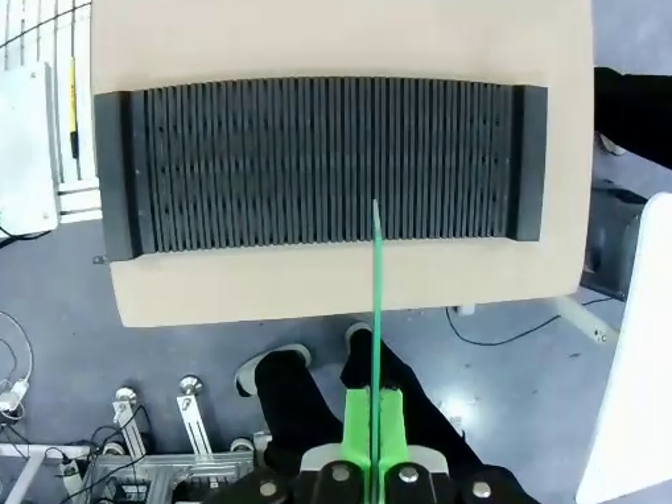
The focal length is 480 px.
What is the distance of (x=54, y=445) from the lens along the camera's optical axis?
151.8cm

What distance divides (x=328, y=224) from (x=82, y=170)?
1.234 feet

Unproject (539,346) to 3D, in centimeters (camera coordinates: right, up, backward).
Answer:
(78.0, -35.5, -167.4)

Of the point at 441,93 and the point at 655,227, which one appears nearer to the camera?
the point at 441,93

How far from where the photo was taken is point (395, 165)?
500 mm

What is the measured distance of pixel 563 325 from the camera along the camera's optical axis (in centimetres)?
166.1

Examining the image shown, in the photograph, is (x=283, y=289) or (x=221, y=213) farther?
(x=283, y=289)

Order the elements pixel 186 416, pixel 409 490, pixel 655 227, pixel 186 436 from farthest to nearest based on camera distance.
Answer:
pixel 186 436 → pixel 186 416 → pixel 655 227 → pixel 409 490

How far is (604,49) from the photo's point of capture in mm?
1360

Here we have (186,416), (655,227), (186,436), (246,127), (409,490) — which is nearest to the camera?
(409,490)

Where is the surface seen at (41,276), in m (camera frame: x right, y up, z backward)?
(-0.988, -0.062, -1.372)

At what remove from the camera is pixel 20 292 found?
1.37 m

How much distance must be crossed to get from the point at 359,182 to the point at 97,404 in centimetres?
147.2

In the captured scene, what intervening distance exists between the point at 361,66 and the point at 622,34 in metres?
1.44

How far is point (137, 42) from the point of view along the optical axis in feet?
1.50

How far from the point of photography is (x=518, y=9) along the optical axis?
0.48 m

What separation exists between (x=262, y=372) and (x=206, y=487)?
48.6 cm

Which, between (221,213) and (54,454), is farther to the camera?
(54,454)

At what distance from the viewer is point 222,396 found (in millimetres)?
1542

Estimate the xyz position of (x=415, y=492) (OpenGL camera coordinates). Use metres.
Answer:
(0.017, -0.052, -0.092)

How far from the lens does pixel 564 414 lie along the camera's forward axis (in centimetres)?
178.9

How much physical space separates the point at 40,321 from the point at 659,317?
1.73 metres

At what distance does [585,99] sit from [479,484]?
1.860 ft
